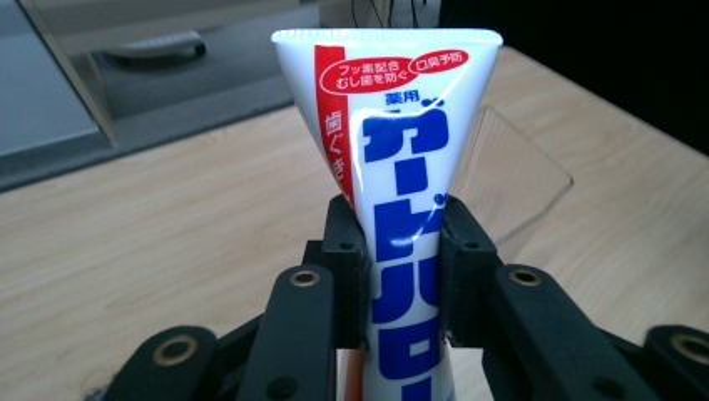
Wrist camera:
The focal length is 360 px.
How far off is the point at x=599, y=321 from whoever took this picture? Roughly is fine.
The point at x=599, y=321 has a depth from the camera of 29 cm.
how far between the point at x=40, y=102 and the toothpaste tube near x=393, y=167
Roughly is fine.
The direct distance between the point at x=40, y=102 and the toothpaste tube near x=393, y=167 works out to 153 cm.
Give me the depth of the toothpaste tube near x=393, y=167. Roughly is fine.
The toothpaste tube near x=393, y=167 is at a depth of 8 cm.
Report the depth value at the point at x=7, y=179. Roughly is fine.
The distance from the camera to the point at x=7, y=179 is 118 cm.
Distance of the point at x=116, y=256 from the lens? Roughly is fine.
The point at x=116, y=256 has a depth from the camera of 32 cm.
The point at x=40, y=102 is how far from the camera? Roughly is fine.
The distance between the lens and the point at x=40, y=102 is 117 cm.
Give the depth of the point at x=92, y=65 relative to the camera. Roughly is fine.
The point at x=92, y=65 sits 158 cm from the camera.
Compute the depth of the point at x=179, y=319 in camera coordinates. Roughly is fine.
By my estimate, the point at x=179, y=319 is 29 cm from the camera.
